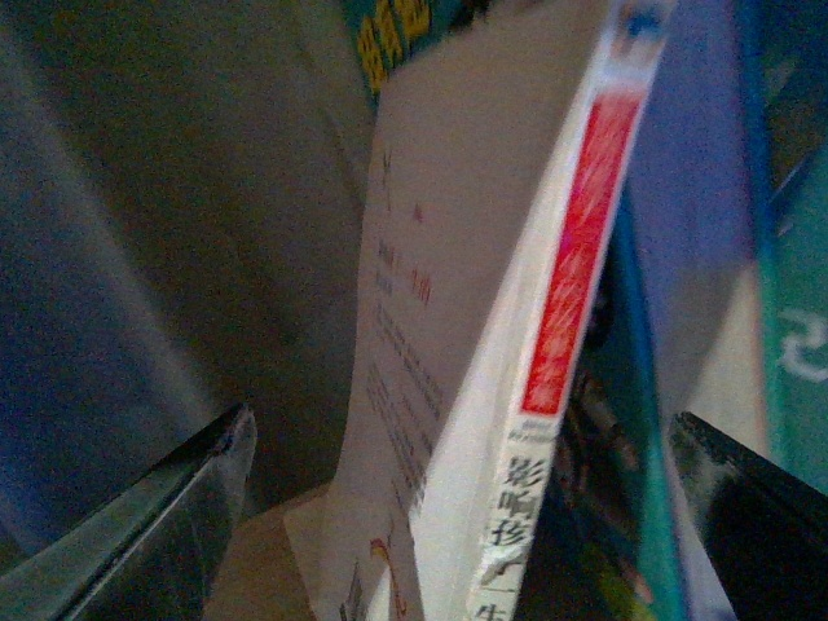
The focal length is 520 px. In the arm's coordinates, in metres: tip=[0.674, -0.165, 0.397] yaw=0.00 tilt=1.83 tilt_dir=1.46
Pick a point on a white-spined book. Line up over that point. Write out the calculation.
White-spined book: pixel (518, 427)
Going straight down, the gripper lands at: (458, 426)
Offset right in the image ≈ 0.009 m
Offset up in the image ≈ -0.025 m
Image right, in the arm's axes = (cos(yaw), sin(yaw)) = (cos(0.00), sin(0.00)) = (1.000, 0.000)
Image up, in the arm's axes = (-sin(yaw), cos(yaw)) = (0.000, 1.000)
Move = offset right · image right + offset up · image up = 0.009 · (1.000, 0.000) + (-0.025) · (0.000, 1.000) = (0.009, -0.025) m
Goal = tip + move = (0.674, -0.165) + (0.009, -0.025) = (0.683, -0.190) m
Length of the move = √(0.009² + (-0.025)²) = 0.027 m
Already lined up (within 0.02 m)? 0.027 ≥ 0.02, so no
